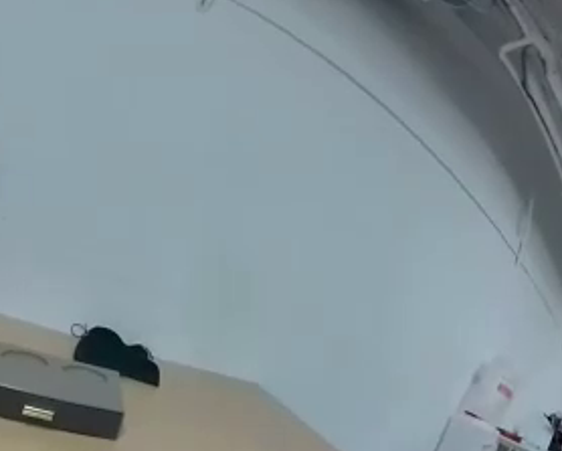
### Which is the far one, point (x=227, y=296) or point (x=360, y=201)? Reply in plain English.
Between point (x=227, y=296) and point (x=360, y=201), the one lying at greater depth is point (x=360, y=201).

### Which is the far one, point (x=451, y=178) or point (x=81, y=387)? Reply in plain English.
Between point (x=451, y=178) and point (x=81, y=387), the one lying at greater depth is point (x=451, y=178).

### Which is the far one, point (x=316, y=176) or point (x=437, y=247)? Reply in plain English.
Between point (x=316, y=176) and point (x=437, y=247), the one lying at greater depth is point (x=437, y=247).

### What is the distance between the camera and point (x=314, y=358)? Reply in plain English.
The z-distance from the camera to point (x=314, y=358) is 117 cm.

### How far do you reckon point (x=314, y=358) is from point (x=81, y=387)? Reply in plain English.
The Euclidean distance from point (x=314, y=358) to point (x=81, y=387) measures 98 cm.

